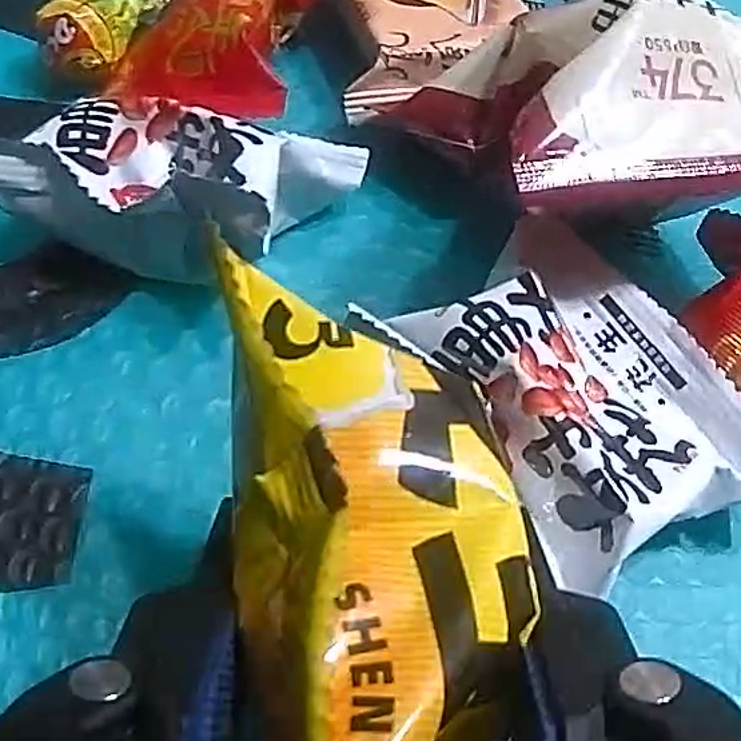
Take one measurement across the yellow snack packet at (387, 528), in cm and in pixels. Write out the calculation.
Physical span: about 3.4 cm
Opposite edges: (234, 556), (518, 506)
Apparent span = sqrt((518 - 234)^2 + (556 - 506)^2) = 288 px
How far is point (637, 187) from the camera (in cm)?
13.6
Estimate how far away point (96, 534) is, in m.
0.140
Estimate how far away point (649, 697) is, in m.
0.073
